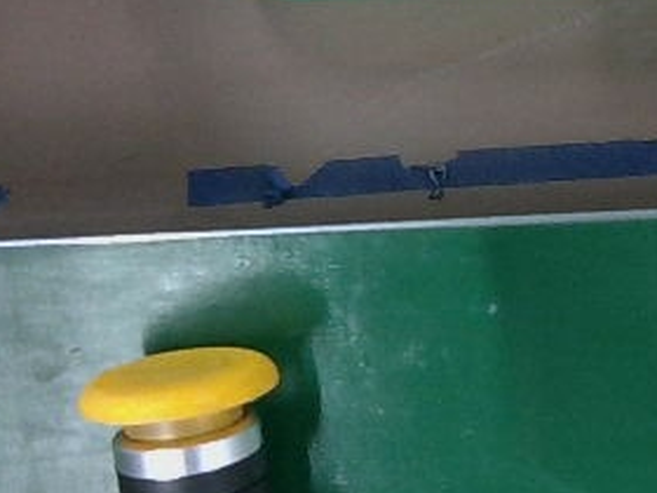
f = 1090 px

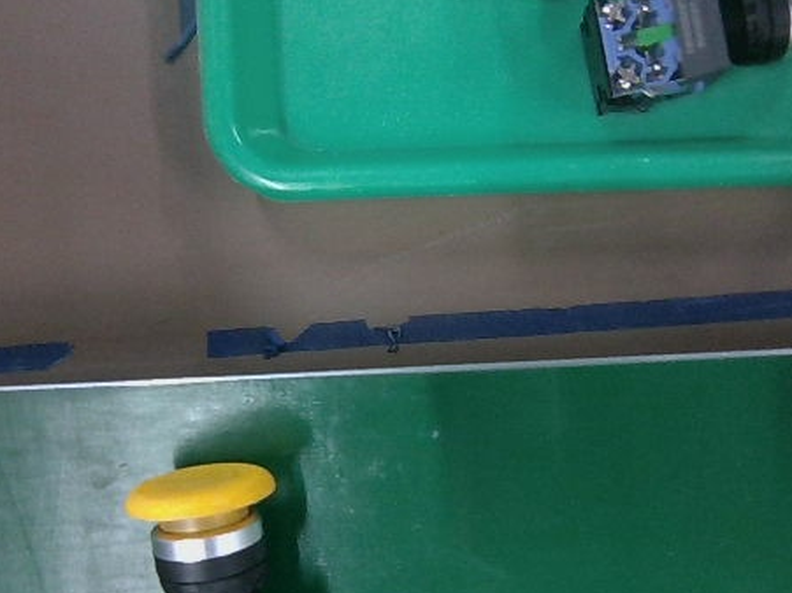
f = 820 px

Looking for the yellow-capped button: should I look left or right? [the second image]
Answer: left
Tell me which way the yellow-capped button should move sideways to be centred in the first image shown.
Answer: right
